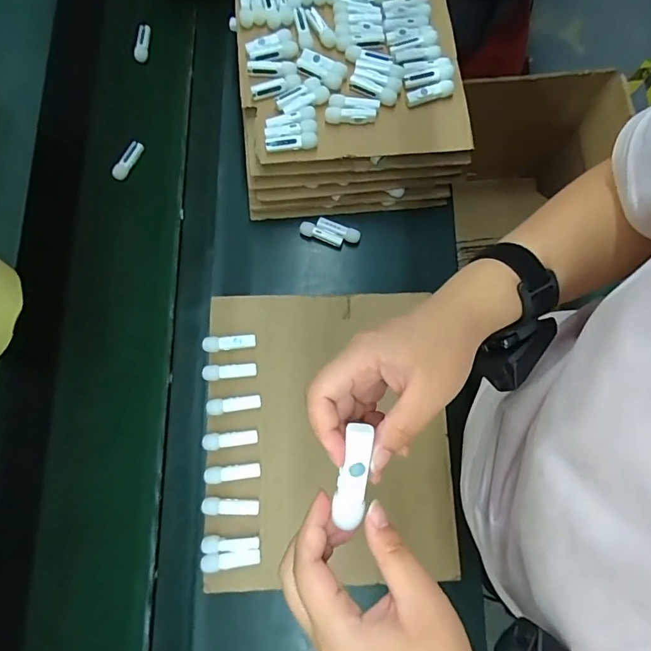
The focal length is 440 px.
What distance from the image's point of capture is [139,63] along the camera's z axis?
712mm

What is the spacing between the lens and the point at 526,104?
0.837 metres

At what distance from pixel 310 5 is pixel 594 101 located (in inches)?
22.60

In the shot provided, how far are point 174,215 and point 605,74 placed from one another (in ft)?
2.625

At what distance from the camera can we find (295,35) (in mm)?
587

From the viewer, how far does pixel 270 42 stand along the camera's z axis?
579 millimetres

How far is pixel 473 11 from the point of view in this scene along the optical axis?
96.8 cm

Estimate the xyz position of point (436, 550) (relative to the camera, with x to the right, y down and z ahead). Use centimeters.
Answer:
(13.2, 26.6, 51.8)

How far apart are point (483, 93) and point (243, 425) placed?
0.744 m

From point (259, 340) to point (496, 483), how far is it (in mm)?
323

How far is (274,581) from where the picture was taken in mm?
504

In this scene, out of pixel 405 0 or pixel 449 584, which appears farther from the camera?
pixel 405 0

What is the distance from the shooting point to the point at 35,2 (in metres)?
0.735

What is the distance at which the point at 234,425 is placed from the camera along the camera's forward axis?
1.752ft

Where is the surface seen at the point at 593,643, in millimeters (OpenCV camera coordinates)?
(129, 153, 209)

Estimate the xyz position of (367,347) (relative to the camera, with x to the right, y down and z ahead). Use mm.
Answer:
(25, 13, 254)

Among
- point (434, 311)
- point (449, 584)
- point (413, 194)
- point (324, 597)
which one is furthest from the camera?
point (413, 194)

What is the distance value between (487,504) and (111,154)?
0.690m

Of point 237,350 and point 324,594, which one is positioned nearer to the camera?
point 324,594

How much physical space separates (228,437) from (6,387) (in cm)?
39.9

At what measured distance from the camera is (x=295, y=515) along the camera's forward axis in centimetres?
51.7

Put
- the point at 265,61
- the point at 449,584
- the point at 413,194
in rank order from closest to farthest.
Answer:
the point at 449,584 < the point at 265,61 < the point at 413,194

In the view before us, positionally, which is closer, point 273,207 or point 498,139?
point 273,207
